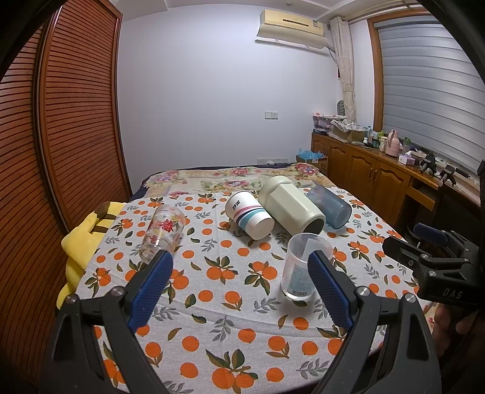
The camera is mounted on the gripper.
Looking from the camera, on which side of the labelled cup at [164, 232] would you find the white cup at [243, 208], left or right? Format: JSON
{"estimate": "right"}
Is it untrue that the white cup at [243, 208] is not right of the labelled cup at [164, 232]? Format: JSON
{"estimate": "yes"}
